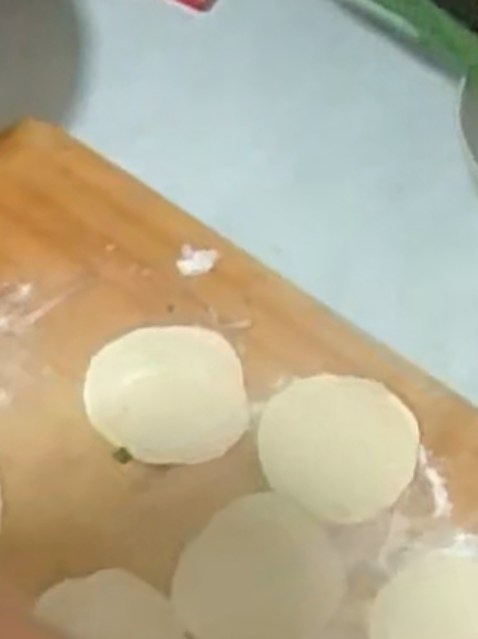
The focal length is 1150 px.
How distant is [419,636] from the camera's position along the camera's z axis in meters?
0.46

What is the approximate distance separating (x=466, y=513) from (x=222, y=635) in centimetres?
11.6

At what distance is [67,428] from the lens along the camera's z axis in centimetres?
51.1

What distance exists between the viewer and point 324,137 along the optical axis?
61.5cm

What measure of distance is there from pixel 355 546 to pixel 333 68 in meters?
0.27

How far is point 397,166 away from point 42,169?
0.597 ft

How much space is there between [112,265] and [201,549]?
14.8 cm

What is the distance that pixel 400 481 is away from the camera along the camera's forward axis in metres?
0.49

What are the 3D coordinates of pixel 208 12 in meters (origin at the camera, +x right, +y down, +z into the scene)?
(-0.017, -0.175, 0.666)

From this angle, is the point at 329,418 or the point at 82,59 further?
the point at 82,59

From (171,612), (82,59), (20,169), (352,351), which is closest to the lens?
(171,612)

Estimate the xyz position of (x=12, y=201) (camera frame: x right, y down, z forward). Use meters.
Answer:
(-0.110, -0.058, 0.572)

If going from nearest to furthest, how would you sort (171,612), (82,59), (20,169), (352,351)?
(171,612) < (352,351) < (20,169) < (82,59)

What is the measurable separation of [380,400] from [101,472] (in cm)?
12.7

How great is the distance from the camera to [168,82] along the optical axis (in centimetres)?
64.1

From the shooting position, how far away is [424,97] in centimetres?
60.5

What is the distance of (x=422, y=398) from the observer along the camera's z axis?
0.51 metres

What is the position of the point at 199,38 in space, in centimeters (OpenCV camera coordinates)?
(-2.1, -15.7, 65.2)

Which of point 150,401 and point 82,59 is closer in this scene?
point 150,401

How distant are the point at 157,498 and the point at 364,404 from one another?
10.0 centimetres

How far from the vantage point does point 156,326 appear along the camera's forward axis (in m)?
0.53

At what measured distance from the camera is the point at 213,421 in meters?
0.51
